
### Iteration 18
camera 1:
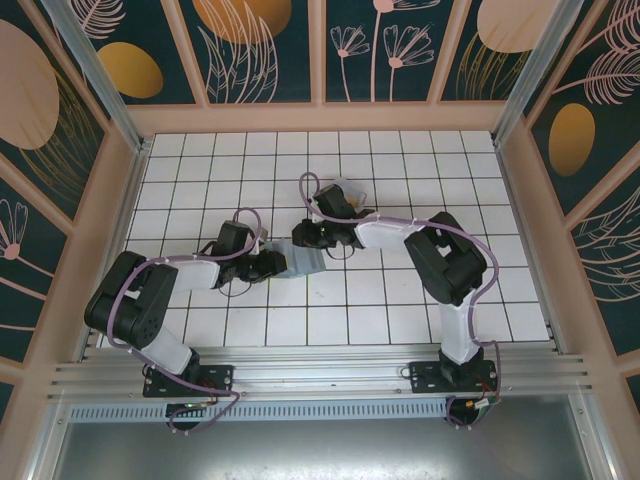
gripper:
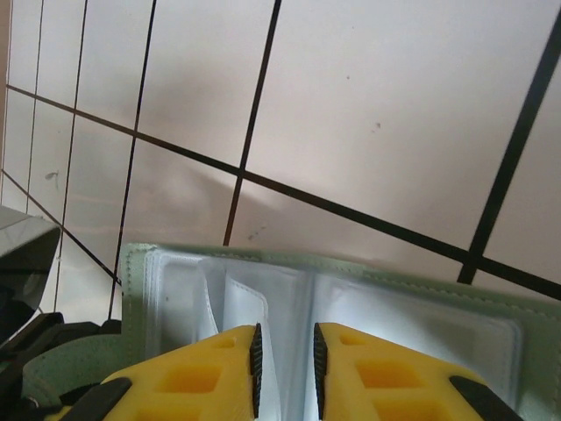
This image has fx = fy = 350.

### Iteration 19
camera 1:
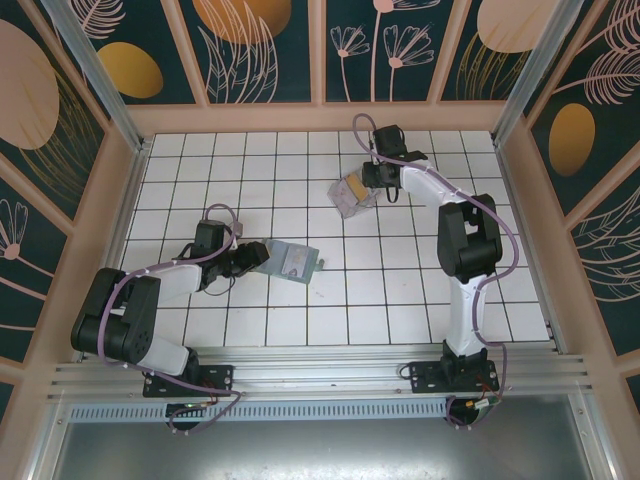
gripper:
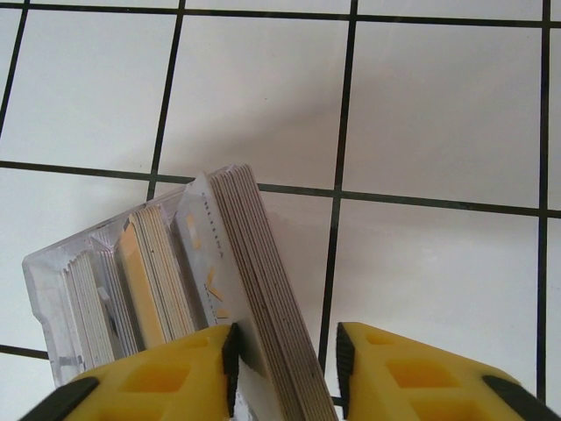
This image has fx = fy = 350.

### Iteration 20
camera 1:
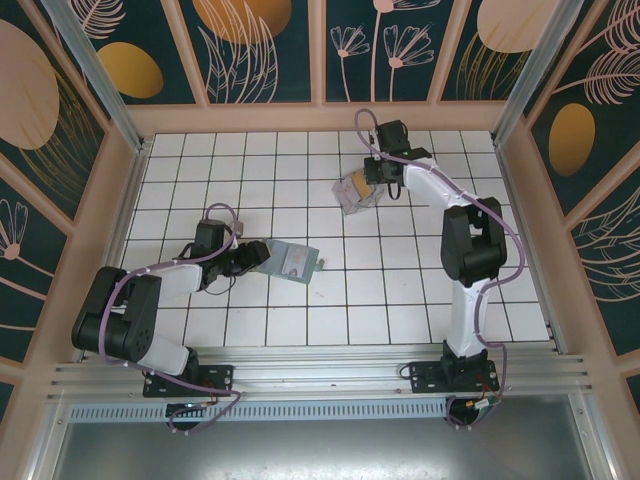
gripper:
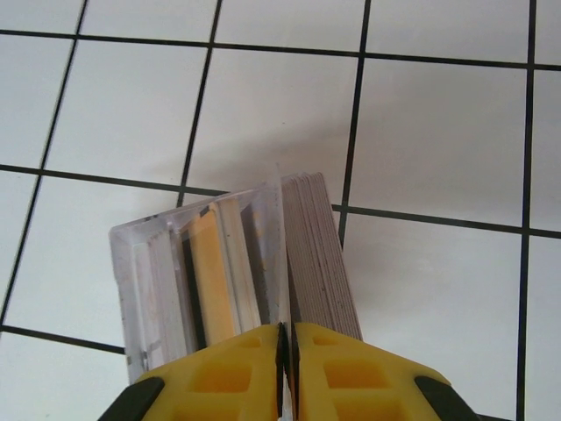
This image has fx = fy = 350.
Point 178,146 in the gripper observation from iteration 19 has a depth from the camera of 19 centimeters.
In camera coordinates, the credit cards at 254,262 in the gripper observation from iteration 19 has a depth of 8 centimeters.
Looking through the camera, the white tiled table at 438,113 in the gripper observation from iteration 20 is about 21 centimeters away.
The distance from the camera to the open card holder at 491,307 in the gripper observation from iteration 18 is 10 centimeters.
